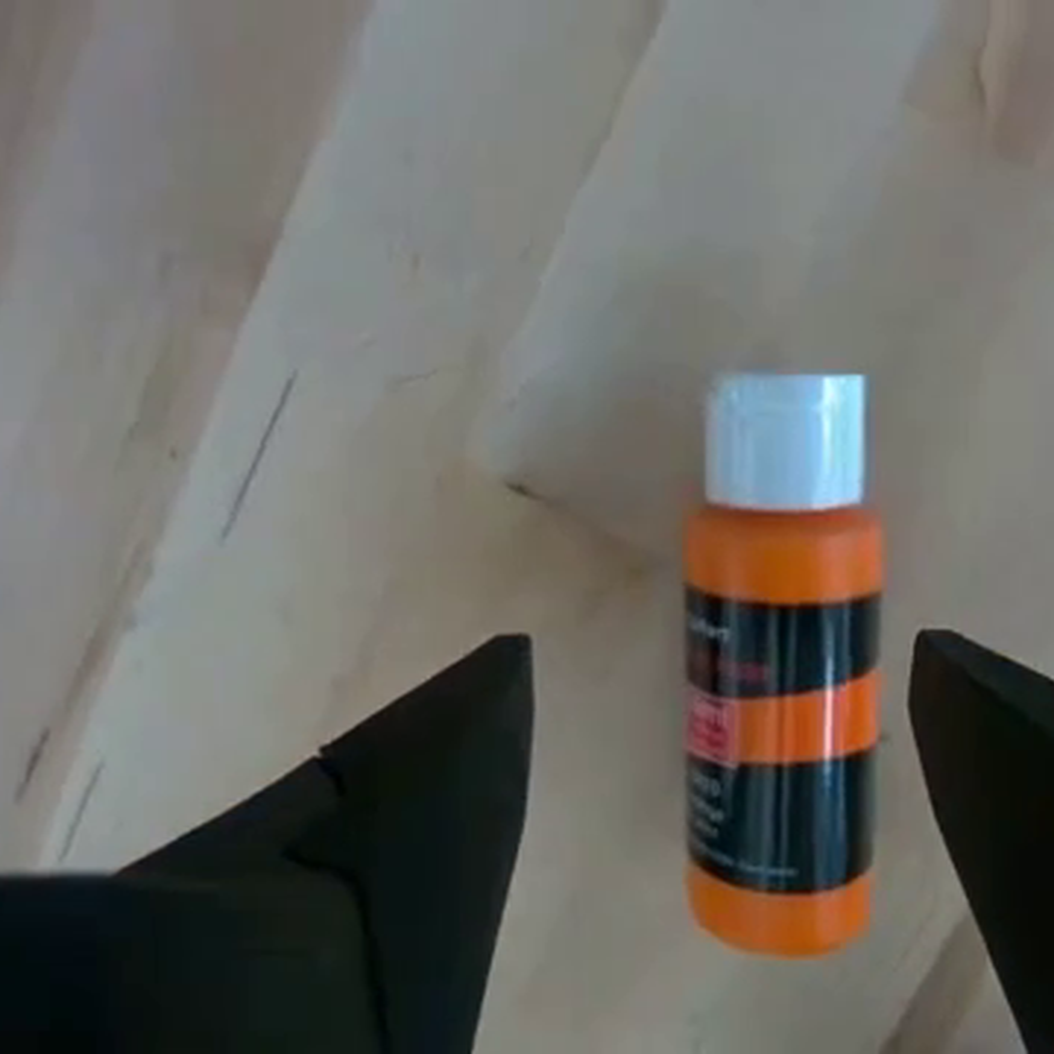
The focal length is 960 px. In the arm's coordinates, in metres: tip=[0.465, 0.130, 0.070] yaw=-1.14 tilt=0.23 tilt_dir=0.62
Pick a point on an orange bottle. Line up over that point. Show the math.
Orange bottle: at (786, 572)
Going straight down, the gripper lands at: (733, 597)
Error right in the image ≈ 0.007 m
Error up in the image ≈ 0.004 m
Image right, in the arm's axes = (cos(yaw), sin(yaw)) = (cos(-1.14), sin(-1.14)) = (0.418, -0.909)
Image up, in the arm's axes = (-sin(yaw), cos(yaw)) = (0.909, 0.418)
Move = error right × image right + error up × image up = 0.007 × (0.418, -0.909) + 0.004 × (0.909, 0.418) = (0.007, -0.005) m
Target = tip + move = (0.465, 0.130) + (0.007, -0.005) = (0.472, 0.125) m
Distance to move = √(0.007² + (-0.005)²) = 0.009 m
Lined up before the move (within 0.02 m)? 0.009 < 0.02, so yes
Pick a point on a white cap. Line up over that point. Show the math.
White cap: at (786, 420)
Going straight down, the gripper lands at: (733, 597)
Error right in the image ≈ 0.007 m
Error up in the image ≈ 0.028 m
Image right, in the arm's axes = (cos(yaw), sin(yaw)) = (cos(-1.14), sin(-1.14)) = (0.418, -0.909)
Image up, in the arm's axes = (-sin(yaw), cos(yaw)) = (0.909, 0.418)
Move = error right × image right + error up × image up = 0.007 × (0.418, -0.909) + 0.028 × (0.909, 0.418) = (0.028, 0.005) m
Target = tip + move = (0.465, 0.130) + (0.028, 0.005) = (0.493, 0.135) m
Distance to move = √(0.028² + 0.005²) = 0.028 m
Lined up before the move (within 0.02 m)? 0.028 ≥ 0.02, so no
